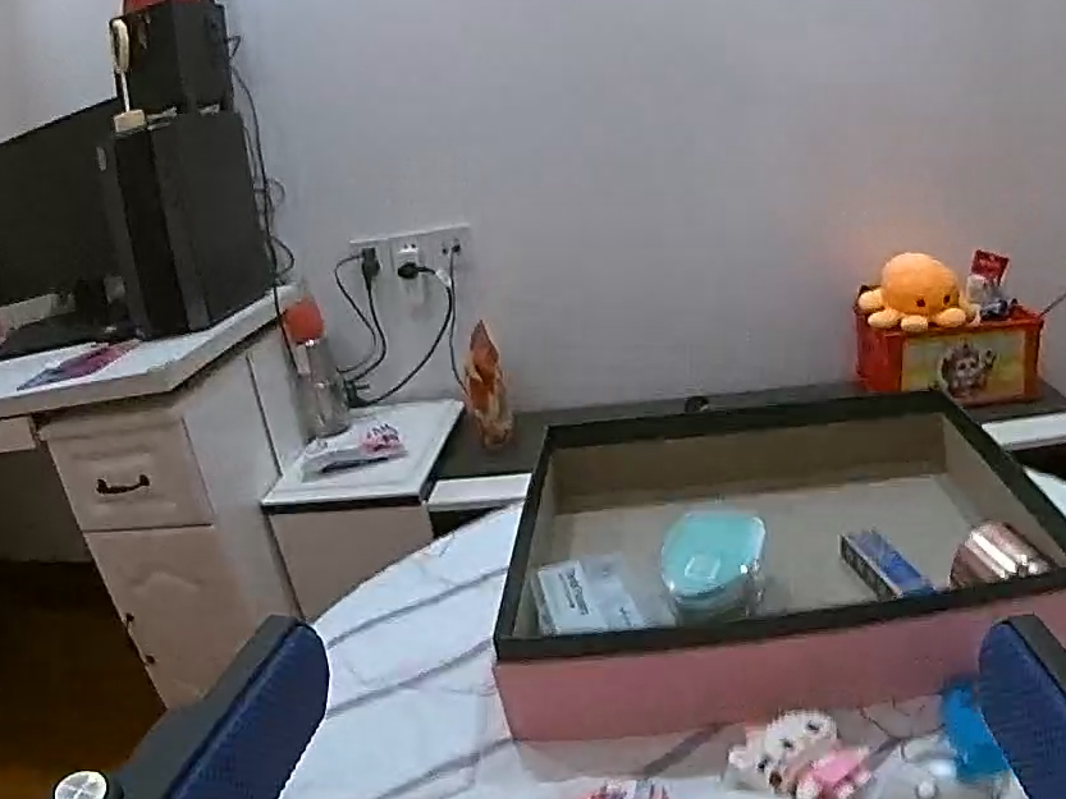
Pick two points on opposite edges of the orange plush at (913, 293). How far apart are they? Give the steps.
True span ≈ 14.2 cm
Opposite edges: (913, 253), (913, 333)
Span in pixels = 333 - 253 = 80 px
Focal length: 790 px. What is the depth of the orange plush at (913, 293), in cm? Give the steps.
Distance from the camera = focal length × true span / span in pixels = 790 × 14.2 / 80 = 140.2 cm
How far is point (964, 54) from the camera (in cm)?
136.8
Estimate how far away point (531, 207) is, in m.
1.455
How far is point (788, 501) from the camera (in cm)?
51.2
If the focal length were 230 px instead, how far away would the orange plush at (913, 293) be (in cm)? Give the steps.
Distance from the camera = focal length × true span / span in pixels = 230 × 14.2 / 80 = 40.8 cm
